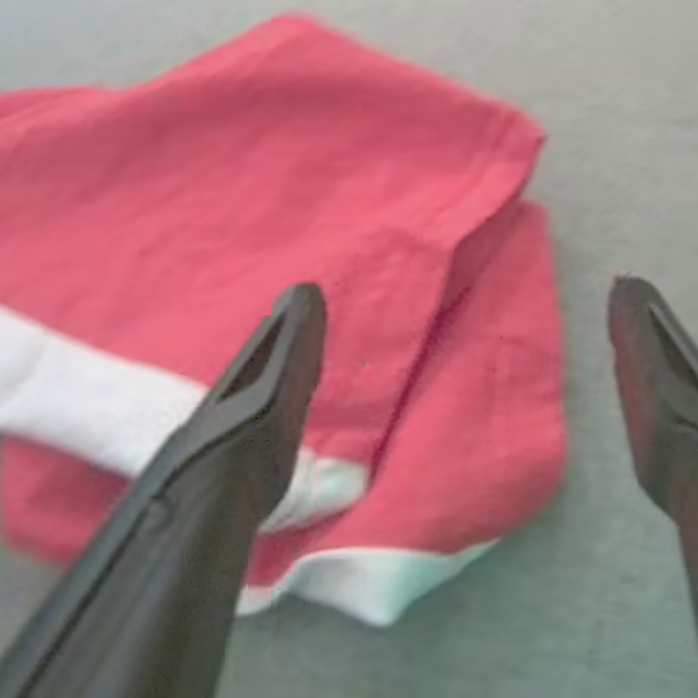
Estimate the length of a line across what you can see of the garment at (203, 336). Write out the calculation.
Physical span ≈ 17.4 cm
Edge pixels: (11, 544), (443, 77)
Span in pixels = √((443 - 11)² + (544 - 77)²) = 636 px
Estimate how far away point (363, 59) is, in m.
0.226
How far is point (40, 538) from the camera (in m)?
0.171
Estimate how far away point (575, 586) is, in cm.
17.0
